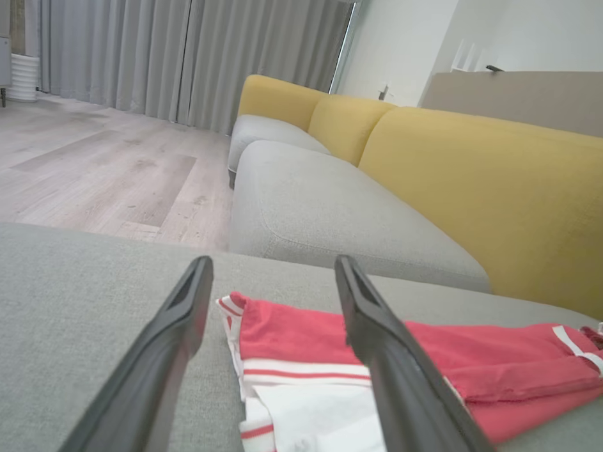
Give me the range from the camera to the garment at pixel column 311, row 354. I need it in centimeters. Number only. 22.5
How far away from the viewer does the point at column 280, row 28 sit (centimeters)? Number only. 320.4
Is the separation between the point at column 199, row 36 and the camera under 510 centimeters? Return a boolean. True
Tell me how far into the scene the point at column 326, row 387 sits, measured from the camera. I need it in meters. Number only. 0.205
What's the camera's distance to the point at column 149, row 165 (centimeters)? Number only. 176.3
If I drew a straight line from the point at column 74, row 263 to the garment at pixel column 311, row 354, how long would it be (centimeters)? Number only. 25.1
